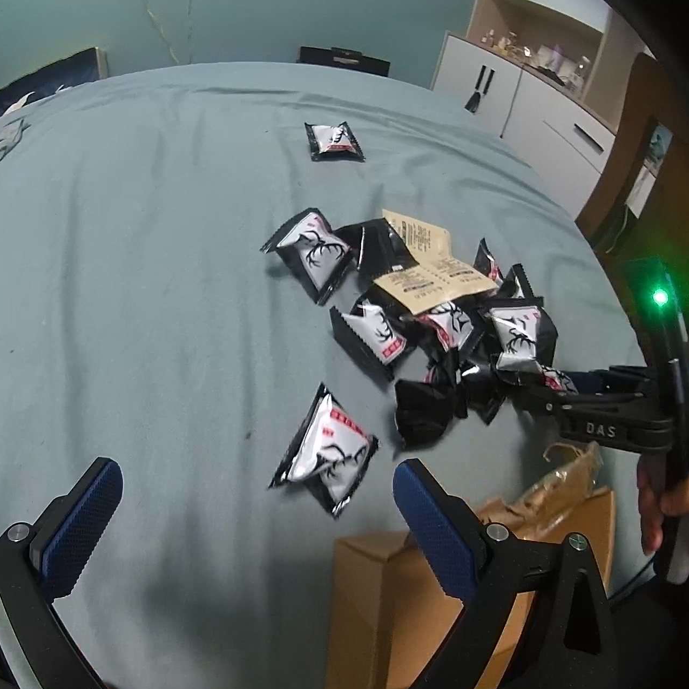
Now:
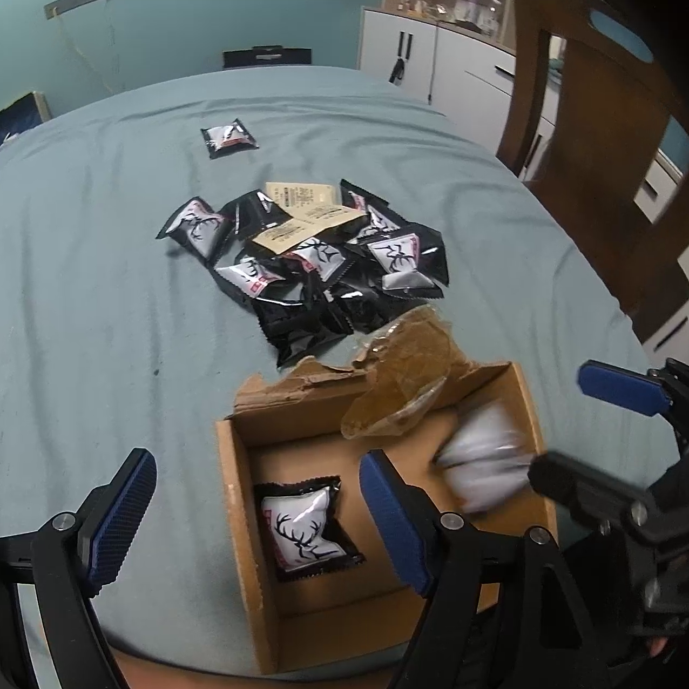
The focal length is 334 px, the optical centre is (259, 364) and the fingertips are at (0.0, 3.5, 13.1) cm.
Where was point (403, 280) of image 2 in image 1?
[518, 364]
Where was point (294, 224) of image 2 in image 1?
[423, 275]
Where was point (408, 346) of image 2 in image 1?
[566, 488]
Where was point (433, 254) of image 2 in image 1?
[548, 340]
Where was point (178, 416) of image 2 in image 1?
[272, 497]
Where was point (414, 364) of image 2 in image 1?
[561, 499]
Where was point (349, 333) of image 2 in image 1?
[464, 417]
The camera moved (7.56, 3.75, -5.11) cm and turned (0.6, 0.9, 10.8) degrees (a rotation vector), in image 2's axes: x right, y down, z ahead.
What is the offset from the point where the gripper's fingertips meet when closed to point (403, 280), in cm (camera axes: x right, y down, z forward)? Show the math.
In image 1: (518, 364)
Lens distortion: too large to triangulate
Estimated depth ≈ 23.5 cm
Right of the camera ≈ 11.1 cm
Down from the camera ≈ -6.5 cm
Offset = (right, down, depth) - fingertips = (11.1, -6.5, 23.5) - (0.0, 3.5, 13.1) = (11.1, -10.0, 10.4) cm
Between the fingers? no
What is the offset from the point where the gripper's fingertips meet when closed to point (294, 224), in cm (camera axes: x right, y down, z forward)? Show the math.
In image 1: (423, 275)
Lens distortion: too large to triangulate
Estimated depth ≈ 27.7 cm
Right of the camera ≈ 3.1 cm
Down from the camera ≈ -12.5 cm
Offset = (right, down, depth) - fingertips = (3.1, -12.5, 27.7) - (0.0, 3.5, 13.1) = (3.1, -16.0, 14.6) cm
Between the fingers? no
